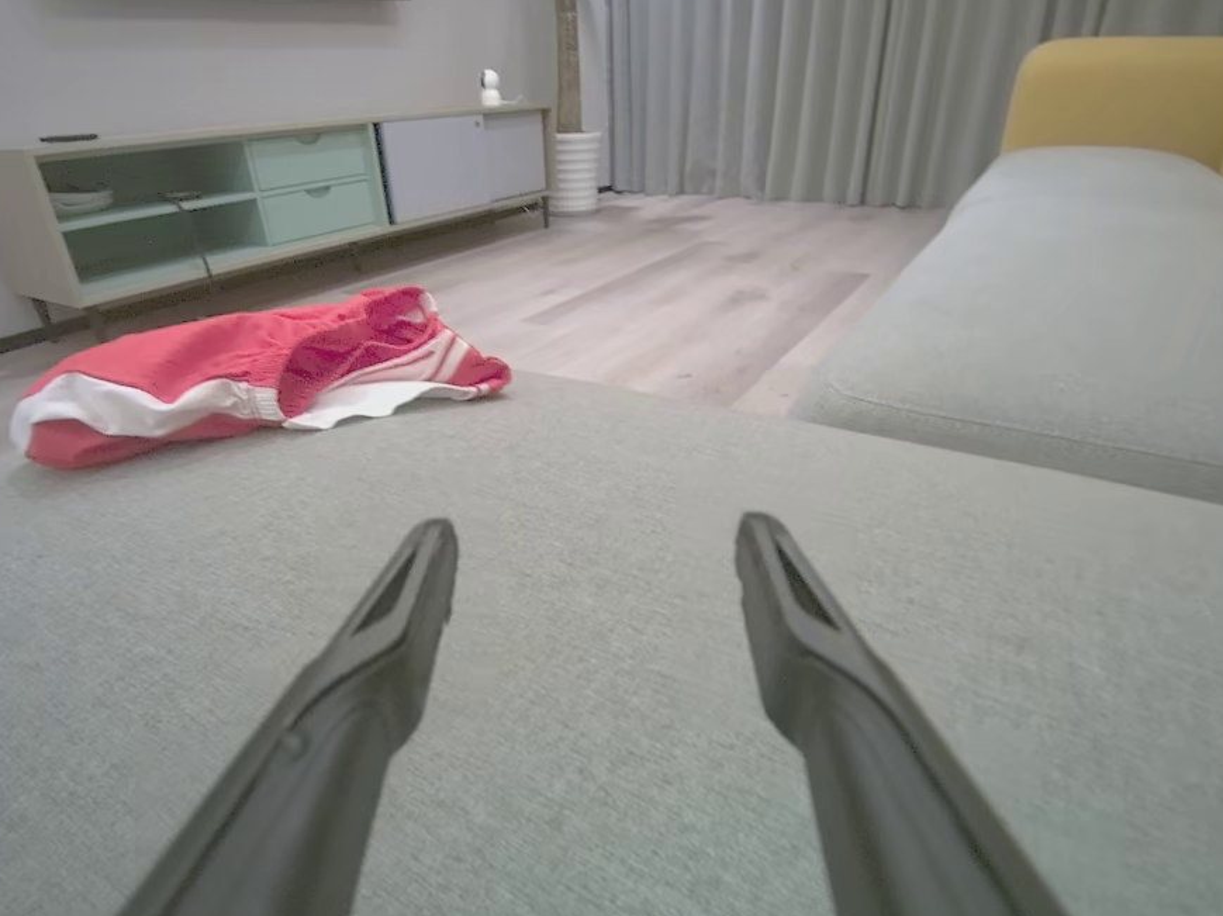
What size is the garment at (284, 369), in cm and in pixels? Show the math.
Real size ≈ 26.5 cm
Edges: (13, 416), (460, 340)
Size in pixels = sqrt((460 - 13)^2 + (416 - 340)^2) = 453 px
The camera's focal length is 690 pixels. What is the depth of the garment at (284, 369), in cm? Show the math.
Depth = focal length * real size / size in pixels = 690 * 26.5 / 453 = 40.4 cm
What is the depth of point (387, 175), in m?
2.320
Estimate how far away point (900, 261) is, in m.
2.349
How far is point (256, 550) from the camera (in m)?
0.319
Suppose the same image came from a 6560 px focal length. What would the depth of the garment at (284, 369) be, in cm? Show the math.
Depth = focal length * real size / size in pixels = 6560 * 26.5 / 453 = 383.8 cm
